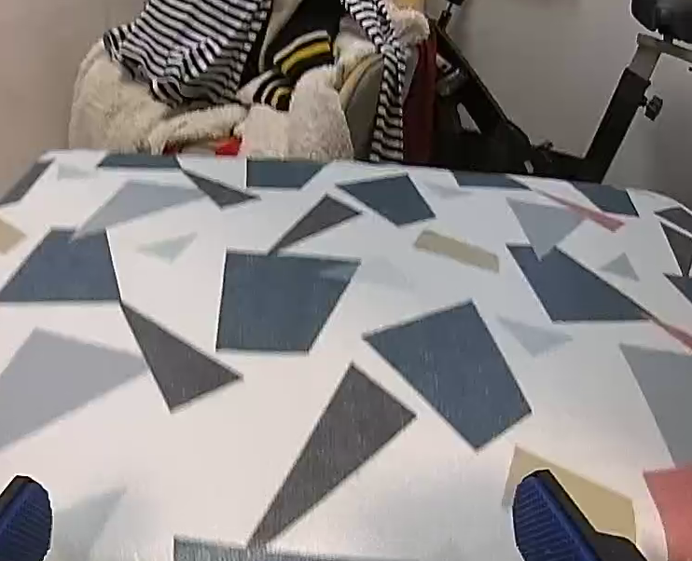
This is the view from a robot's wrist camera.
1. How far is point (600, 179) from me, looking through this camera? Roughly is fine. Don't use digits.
One hundred eighteen centimetres
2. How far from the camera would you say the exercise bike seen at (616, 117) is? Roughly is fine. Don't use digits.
One hundred ten centimetres
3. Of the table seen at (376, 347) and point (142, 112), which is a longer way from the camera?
Point (142, 112)
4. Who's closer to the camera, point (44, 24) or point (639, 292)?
Point (639, 292)
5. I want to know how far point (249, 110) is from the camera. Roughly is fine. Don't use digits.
Ninety-seven centimetres
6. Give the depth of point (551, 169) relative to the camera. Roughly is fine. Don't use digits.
One hundred eight centimetres
